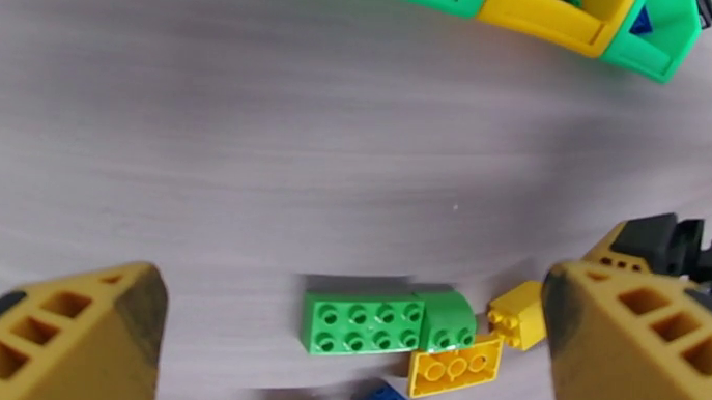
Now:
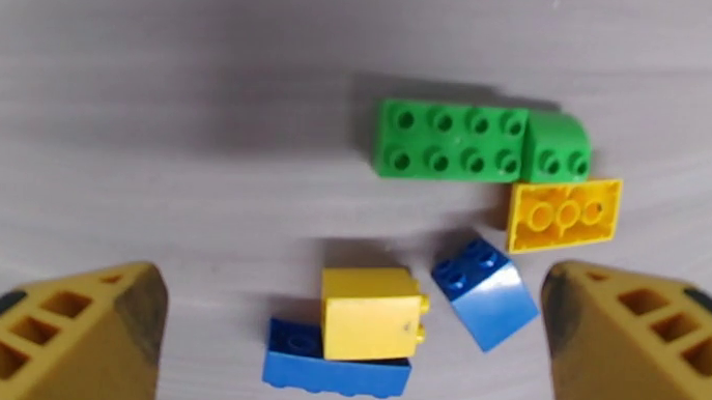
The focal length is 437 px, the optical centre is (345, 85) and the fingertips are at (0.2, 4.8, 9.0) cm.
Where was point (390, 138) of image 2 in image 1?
[318, 329]
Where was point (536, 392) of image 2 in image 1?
out of view
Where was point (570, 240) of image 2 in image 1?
[459, 384]
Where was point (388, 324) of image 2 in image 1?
out of view
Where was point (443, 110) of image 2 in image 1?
[359, 309]
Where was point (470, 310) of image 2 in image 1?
out of view
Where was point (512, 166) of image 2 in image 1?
[412, 341]
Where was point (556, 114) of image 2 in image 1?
[450, 293]
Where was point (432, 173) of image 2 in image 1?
[350, 351]
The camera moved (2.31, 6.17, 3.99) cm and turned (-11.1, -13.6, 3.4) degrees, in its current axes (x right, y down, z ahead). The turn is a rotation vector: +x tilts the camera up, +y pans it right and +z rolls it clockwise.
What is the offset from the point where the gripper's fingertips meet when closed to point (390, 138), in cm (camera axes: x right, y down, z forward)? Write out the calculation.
In image 1: (318, 329)
Lens distortion: too large to triangulate
Depth by eye ≈ 16.9 cm
Right of the camera = (x − centre x) × depth ÷ focal length = (390 − 345) × 16.9 ÷ 437 = 1.7 cm
Down from the camera = (y − centre y) × depth ÷ focal length = (138 − 85) × 16.9 ÷ 437 = 2.0 cm
Offset = (right, down, depth) − fingertips = (1.7, 2.0, 16.9) − (0.2, 4.8, 9.0) = (1.5, -2.8, 7.9) cm
If I closed now, would that point be between the fingertips? no
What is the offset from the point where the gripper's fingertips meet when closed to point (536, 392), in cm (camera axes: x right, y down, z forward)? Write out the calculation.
In image 1: out of view, so can't triangulate
Depth by eye ≈ 19.5 cm
Right of the camera ≈ 11.9 cm
Down from the camera ≈ 19.2 cm
Offset = (right, down, depth) − fingertips = (11.9, 19.2, 19.5) − (0.2, 4.8, 9.0) = (11.7, 14.4, 10.5) cm
If I closed now, would that point be between the fingertips? no
